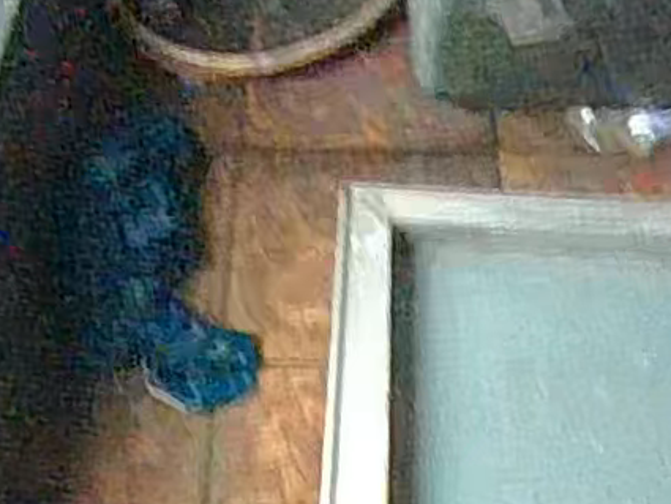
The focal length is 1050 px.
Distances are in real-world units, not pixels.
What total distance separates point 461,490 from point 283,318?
0.18 metres

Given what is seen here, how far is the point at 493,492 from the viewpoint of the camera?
0.59m

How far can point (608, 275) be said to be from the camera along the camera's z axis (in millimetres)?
729

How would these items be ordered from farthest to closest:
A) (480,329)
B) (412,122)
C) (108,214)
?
(412,122) → (108,214) → (480,329)

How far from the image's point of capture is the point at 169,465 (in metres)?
0.64

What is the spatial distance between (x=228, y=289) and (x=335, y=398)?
14.2 cm

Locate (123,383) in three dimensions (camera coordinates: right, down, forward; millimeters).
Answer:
(-131, 81, 658)

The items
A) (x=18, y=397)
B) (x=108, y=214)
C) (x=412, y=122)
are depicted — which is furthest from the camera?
(x=412, y=122)

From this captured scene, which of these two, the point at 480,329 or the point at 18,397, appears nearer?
the point at 18,397

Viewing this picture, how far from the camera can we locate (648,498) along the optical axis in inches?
23.75

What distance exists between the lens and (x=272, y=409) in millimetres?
666

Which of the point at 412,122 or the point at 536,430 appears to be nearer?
the point at 536,430

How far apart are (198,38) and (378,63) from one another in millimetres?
159

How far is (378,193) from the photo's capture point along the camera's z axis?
756 mm

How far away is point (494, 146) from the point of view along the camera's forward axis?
83.0 centimetres

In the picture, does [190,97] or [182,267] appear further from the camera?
[190,97]

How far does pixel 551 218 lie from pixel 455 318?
0.13m

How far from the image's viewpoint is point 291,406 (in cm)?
66.9

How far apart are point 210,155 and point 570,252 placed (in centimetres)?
28.6

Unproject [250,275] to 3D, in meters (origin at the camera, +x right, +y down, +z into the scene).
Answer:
(-0.060, 0.017, 0.739)

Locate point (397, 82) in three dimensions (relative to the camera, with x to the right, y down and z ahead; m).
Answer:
(0.051, -0.141, 0.873)

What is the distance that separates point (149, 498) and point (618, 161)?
43.8 centimetres

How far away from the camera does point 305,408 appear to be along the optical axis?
0.67 meters
